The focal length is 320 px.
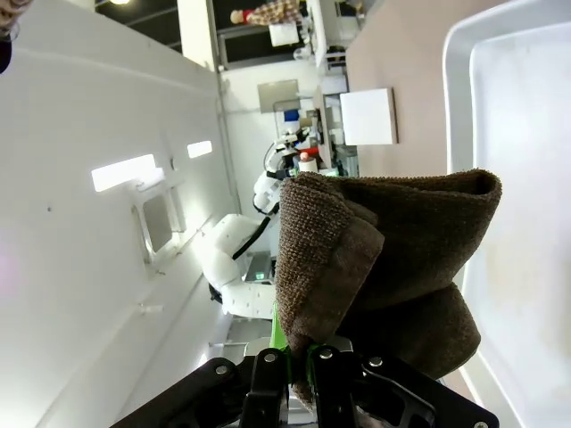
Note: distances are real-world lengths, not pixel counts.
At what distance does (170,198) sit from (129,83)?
55.71 inches

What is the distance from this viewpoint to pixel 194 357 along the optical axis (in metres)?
3.542

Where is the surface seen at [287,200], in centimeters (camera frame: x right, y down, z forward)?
(0.1, -0.8, 11.3)

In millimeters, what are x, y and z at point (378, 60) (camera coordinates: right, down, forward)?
(194, -339, 602)

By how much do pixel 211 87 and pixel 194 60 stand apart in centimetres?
74.7

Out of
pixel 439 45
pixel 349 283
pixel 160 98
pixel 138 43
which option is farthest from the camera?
pixel 160 98

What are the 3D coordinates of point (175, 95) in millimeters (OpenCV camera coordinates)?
(-1497, -1717, 4017)

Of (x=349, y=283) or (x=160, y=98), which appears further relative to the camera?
(x=160, y=98)

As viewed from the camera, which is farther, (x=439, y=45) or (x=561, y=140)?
(x=439, y=45)

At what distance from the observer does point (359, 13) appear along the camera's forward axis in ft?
11.693

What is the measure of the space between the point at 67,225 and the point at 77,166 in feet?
1.522

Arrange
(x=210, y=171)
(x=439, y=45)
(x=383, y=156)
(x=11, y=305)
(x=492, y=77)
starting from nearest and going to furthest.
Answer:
(x=492, y=77)
(x=439, y=45)
(x=383, y=156)
(x=11, y=305)
(x=210, y=171)

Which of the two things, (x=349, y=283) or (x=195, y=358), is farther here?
(x=195, y=358)

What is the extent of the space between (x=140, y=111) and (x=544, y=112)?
3.555m

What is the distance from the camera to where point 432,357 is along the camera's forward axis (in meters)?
0.126

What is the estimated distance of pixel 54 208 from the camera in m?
1.787

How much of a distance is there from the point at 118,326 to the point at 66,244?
2.722 ft

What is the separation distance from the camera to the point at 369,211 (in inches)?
4.31

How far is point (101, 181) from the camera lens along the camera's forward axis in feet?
7.729

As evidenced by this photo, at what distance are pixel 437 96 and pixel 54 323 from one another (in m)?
2.231

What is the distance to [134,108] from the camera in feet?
9.690

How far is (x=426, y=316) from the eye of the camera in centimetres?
12.8

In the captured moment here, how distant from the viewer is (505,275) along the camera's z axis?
0.849 feet
